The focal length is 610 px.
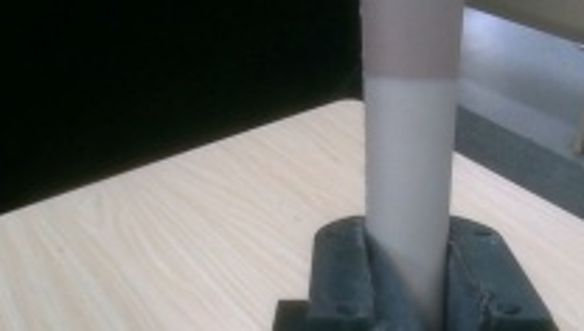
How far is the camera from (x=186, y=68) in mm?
728

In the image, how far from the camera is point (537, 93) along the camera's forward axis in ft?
6.847

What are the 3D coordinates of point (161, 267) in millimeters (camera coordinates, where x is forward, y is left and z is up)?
(526, 110, -88)

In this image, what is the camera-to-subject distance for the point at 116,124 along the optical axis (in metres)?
0.713

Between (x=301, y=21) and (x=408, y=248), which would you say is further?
(x=301, y=21)

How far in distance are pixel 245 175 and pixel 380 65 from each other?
562mm

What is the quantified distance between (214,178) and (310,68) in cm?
23.5

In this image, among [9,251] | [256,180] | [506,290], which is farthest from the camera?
[256,180]

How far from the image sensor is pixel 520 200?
567mm

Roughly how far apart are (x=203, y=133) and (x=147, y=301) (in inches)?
12.23

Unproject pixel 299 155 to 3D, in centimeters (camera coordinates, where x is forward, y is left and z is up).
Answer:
(66.8, -0.9, 1.0)

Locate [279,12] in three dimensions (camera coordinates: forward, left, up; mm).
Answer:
(755, 13, 182)

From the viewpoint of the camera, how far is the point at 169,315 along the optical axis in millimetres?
474

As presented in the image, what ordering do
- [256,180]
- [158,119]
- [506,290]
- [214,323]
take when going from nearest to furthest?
1. [506,290]
2. [214,323]
3. [256,180]
4. [158,119]

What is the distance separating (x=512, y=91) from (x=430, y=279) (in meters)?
2.196

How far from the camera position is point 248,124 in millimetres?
789

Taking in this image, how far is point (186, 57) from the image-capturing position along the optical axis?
723 millimetres

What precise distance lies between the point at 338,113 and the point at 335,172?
0.133m

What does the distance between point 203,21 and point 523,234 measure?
16.65 inches

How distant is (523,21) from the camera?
1.763 metres

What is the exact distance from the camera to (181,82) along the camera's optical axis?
2.393 ft

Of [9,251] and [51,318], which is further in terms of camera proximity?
[9,251]

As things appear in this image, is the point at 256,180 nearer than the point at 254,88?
Yes
